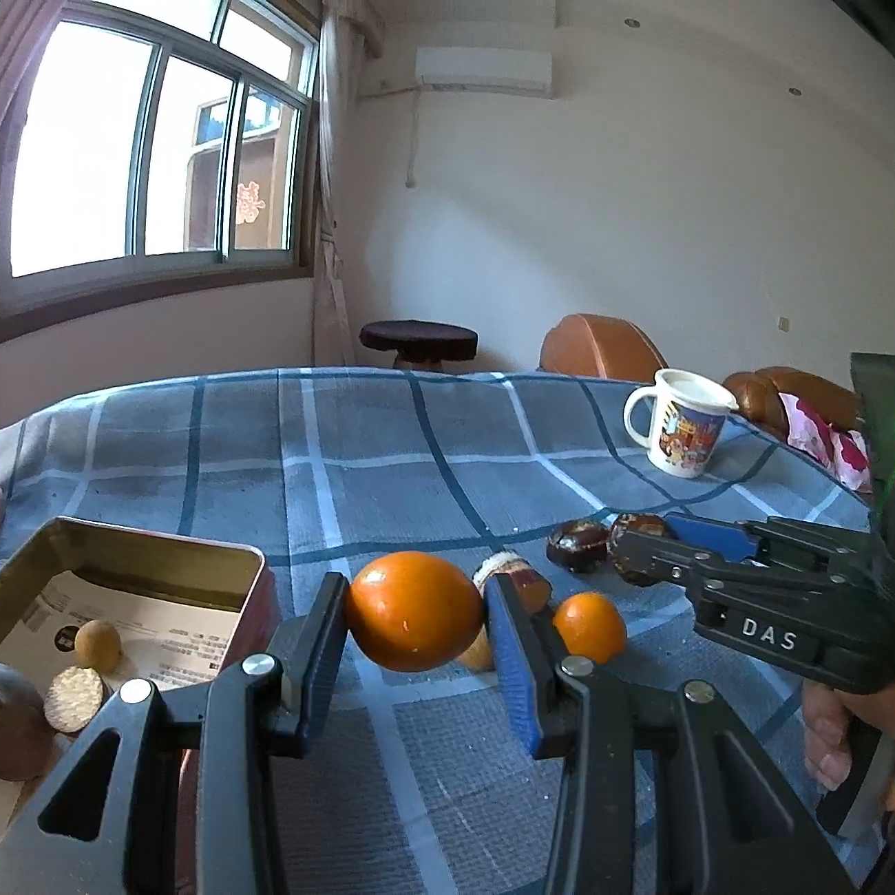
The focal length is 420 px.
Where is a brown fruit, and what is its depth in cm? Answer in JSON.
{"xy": [97, 644], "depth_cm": 14.4}
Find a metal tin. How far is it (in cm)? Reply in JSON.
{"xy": [162, 566], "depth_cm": 19.4}
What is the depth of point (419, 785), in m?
0.130
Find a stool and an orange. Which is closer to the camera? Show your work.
Stool: at (422, 343), depth ≈ 203.2 cm
Orange: at (414, 610), depth ≈ 10.3 cm
Depths: 10.3 < 203.2
Closer to the camera: orange
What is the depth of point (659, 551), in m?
0.160
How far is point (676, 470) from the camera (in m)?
0.399
